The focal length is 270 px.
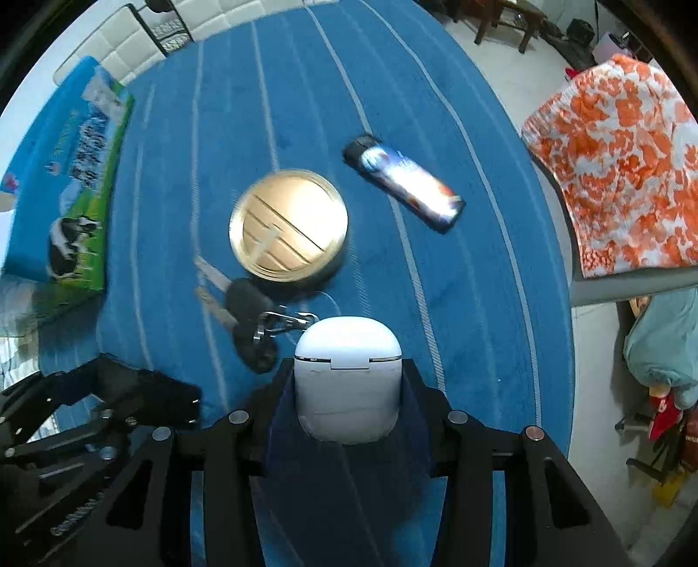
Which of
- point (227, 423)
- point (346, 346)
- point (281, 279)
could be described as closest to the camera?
point (227, 423)

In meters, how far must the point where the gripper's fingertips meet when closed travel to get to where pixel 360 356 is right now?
0.03

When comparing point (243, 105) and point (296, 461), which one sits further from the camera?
point (243, 105)

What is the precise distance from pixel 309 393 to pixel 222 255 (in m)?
0.11

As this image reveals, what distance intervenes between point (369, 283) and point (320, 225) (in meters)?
0.04

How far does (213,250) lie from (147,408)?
108mm

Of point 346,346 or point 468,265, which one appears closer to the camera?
point 346,346

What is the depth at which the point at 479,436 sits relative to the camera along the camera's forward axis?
0.211ft

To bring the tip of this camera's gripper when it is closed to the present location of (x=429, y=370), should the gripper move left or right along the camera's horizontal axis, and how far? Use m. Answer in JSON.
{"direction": "right", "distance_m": 0.048}

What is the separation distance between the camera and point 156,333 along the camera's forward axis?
6.33 inches

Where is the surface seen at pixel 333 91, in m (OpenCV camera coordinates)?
(-0.010, -0.158, 0.163)

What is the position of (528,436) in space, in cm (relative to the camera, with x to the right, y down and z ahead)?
(5.7, 4.3, 6.1)

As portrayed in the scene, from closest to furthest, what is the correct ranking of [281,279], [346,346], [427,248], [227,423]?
1. [227,423]
2. [346,346]
3. [281,279]
4. [427,248]

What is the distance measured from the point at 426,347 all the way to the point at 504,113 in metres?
0.20

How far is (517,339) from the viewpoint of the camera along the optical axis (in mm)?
144

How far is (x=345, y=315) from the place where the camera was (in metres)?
0.15

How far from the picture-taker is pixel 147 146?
6.87 inches

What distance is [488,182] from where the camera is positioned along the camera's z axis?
0.15 m

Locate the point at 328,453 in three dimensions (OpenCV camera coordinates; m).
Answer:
(-0.011, 0.098, 0.147)

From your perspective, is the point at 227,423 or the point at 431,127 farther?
the point at 431,127

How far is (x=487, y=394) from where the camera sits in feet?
0.47

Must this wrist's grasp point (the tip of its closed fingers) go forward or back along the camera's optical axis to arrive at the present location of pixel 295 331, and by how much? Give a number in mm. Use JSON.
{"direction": "forward", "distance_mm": 25}

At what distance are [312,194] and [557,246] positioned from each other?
17.0 cm

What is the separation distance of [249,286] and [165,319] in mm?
75

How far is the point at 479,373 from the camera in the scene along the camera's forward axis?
145 millimetres

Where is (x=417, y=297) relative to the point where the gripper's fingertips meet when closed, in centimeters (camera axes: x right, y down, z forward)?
(3.9, -3.6, 2.1)

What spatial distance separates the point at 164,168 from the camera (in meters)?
0.17
